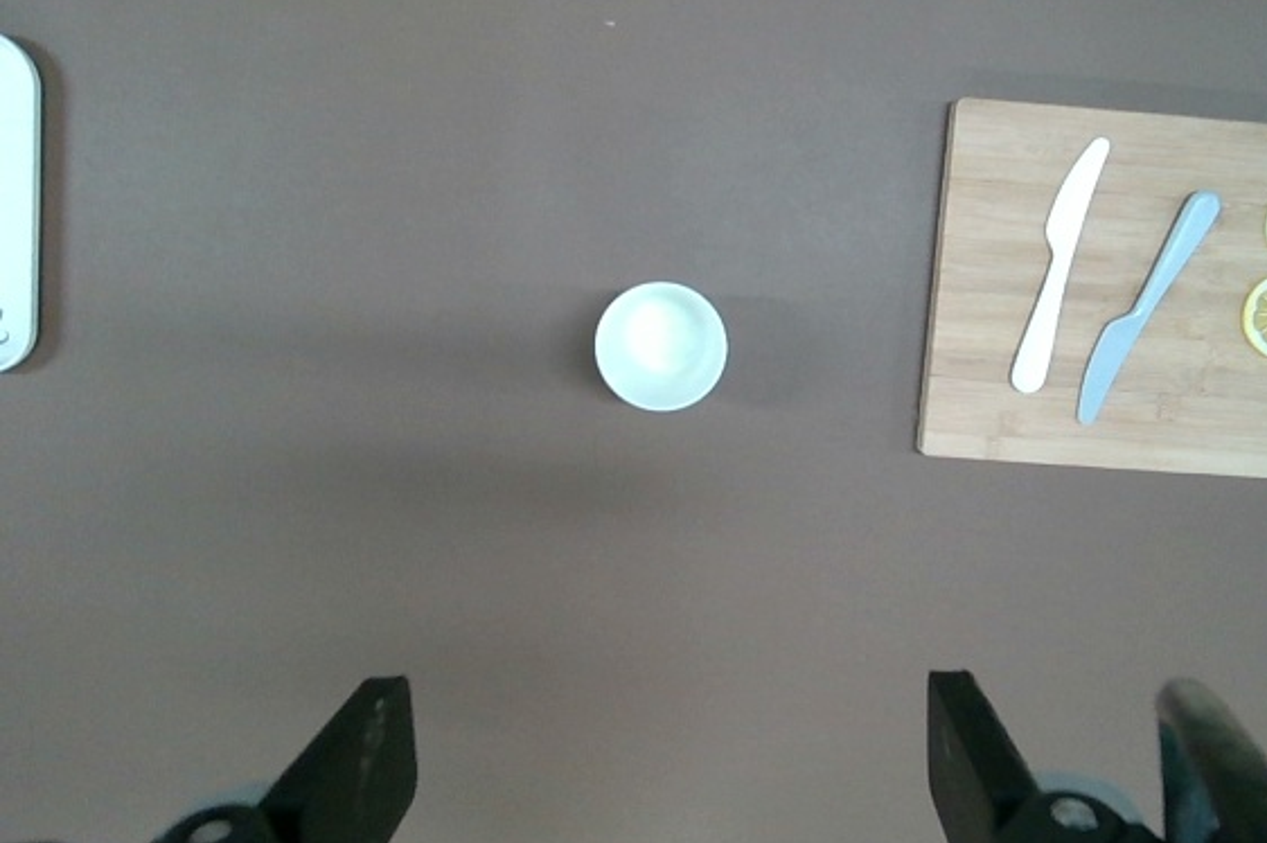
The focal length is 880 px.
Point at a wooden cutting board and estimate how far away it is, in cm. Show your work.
Location: (1200, 404)
Endpoints: (1162, 470), (1193, 120)
Size in pixels = sqrt((1193 - 1162)^2 + (470 - 120)^2) = 351 px
Real size ≈ 23.5 cm
Distance = focal length * real size / size in pixels = 880 * 23.5 / 351 = 58.9 cm
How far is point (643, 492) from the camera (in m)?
0.604
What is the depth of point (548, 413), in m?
0.596
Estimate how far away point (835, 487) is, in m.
0.607
